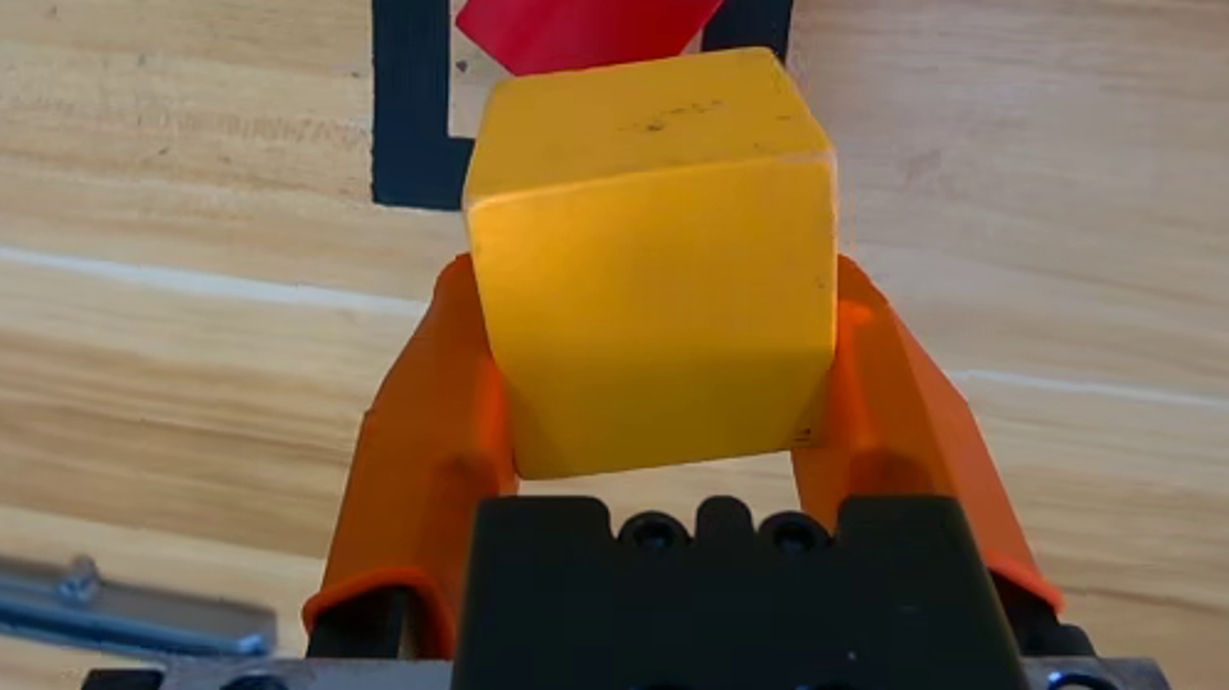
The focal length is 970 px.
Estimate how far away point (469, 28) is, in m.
0.198
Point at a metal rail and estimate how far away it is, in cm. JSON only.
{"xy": [50, 595], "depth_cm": 30.9}
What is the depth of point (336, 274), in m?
0.264
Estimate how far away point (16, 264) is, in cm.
27.9
